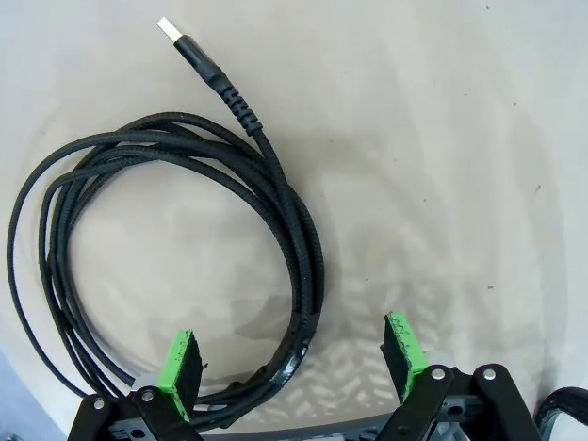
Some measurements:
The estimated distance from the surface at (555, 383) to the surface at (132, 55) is 33.5cm.
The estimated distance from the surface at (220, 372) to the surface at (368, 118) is 15.3cm.
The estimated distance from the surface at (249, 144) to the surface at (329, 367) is 12.2cm.
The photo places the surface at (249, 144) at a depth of 13.5cm.
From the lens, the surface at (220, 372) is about 17.7cm away.
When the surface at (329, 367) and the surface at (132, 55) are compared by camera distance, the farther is the surface at (329, 367).
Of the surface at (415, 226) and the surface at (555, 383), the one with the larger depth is the surface at (555, 383).
